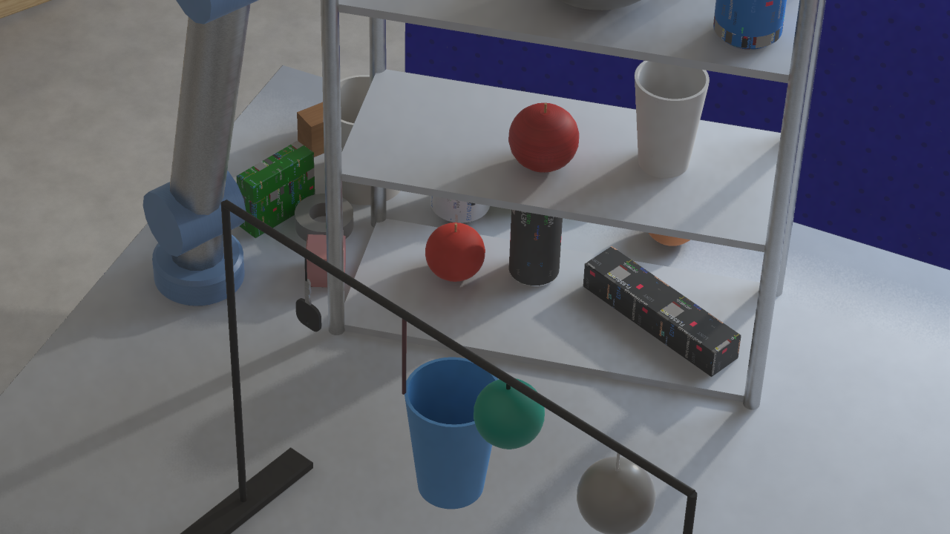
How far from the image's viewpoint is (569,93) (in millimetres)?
3126

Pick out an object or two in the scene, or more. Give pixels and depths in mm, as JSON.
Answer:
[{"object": "cup", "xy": [668, 116], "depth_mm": 2284}]

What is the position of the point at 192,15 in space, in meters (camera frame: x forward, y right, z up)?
(2.196, -0.256, 0.229)

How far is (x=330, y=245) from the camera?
2397 millimetres

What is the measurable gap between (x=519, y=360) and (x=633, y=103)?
722 mm

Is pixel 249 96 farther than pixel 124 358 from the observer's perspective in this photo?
Yes

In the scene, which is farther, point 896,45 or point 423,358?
point 896,45

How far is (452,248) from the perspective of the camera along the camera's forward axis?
2490 mm

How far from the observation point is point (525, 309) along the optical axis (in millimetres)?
2501

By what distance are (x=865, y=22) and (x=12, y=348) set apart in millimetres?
1399

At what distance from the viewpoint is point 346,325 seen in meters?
2.48

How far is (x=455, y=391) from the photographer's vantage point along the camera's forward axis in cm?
205.8

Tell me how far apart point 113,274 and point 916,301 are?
2.763 ft

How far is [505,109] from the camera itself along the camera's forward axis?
242.0 centimetres

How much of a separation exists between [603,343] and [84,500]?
1.797 feet

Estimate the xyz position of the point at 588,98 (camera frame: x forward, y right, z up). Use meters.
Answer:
(3.116, 0.147, 0.218)

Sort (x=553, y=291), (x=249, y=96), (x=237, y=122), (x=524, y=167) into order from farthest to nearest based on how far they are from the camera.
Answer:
(x=249, y=96) > (x=237, y=122) > (x=553, y=291) > (x=524, y=167)

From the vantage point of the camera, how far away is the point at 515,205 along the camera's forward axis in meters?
2.32
